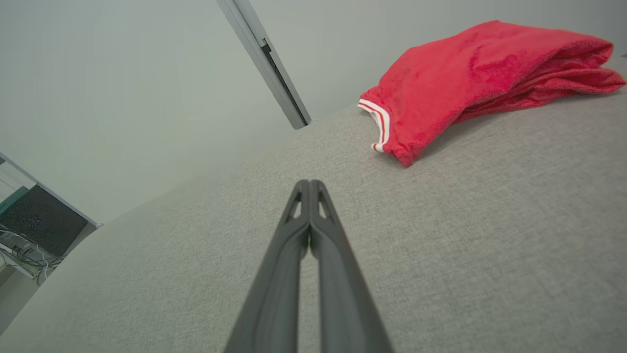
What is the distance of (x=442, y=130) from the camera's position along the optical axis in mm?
217

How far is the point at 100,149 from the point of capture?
31.14 inches

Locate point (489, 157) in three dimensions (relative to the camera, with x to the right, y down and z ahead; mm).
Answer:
(151, -13, 201)

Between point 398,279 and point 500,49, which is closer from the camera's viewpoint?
point 398,279

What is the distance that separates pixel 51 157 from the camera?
2.648ft

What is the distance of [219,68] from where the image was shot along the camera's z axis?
647mm

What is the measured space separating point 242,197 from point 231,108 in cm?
47.0

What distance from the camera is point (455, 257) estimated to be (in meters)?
0.157

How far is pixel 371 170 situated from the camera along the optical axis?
0.251 meters

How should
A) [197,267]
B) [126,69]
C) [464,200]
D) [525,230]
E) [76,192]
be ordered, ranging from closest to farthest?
[525,230] → [464,200] → [197,267] → [126,69] → [76,192]

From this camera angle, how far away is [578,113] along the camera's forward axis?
19.3 cm

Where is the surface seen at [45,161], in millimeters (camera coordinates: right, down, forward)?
(-960, -41, 817)

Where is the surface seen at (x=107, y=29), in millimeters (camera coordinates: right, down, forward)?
(-521, -364, 585)

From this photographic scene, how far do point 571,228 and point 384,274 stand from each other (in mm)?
119

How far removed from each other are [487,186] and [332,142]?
19.3 centimetres

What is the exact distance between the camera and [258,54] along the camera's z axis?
2.066 feet

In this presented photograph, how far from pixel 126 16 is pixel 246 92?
334mm

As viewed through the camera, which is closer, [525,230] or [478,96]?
[525,230]

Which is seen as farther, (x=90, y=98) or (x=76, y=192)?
(x=76, y=192)

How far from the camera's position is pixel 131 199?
0.931 meters

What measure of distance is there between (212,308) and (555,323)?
24.0 centimetres

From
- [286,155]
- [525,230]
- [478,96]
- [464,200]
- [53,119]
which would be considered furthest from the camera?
[53,119]

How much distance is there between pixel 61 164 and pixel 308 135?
998mm
